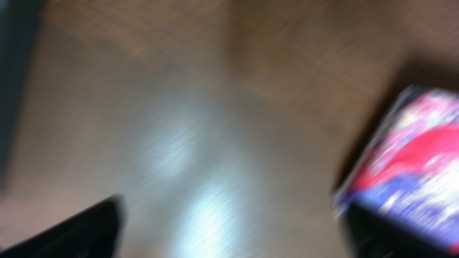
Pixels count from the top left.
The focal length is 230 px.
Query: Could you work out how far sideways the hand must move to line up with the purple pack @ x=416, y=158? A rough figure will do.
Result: 136 mm right.
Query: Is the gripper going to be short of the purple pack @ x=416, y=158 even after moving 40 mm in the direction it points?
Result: Yes.
